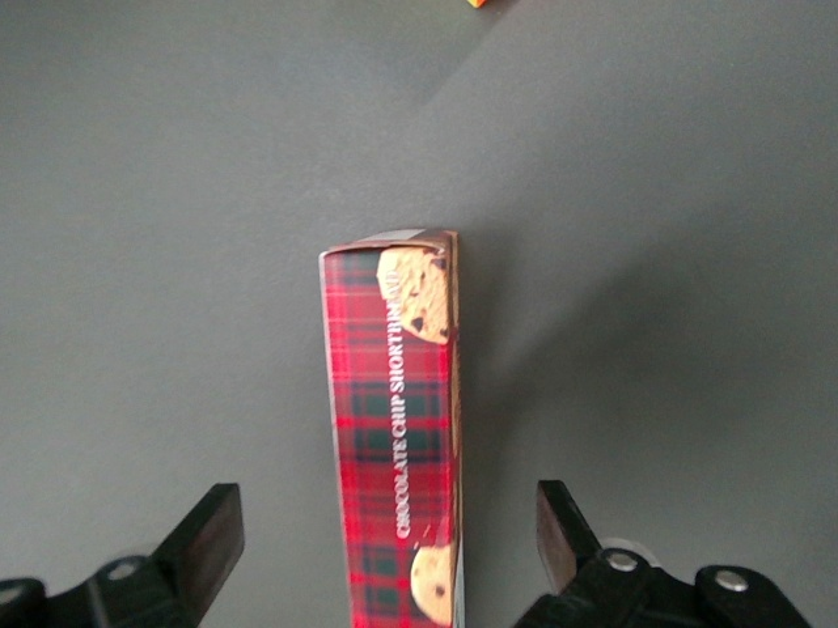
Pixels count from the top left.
How far must the fingertips go to be at the box at 390,308? Reply in plain English.
=> Looks like 0.057 m.
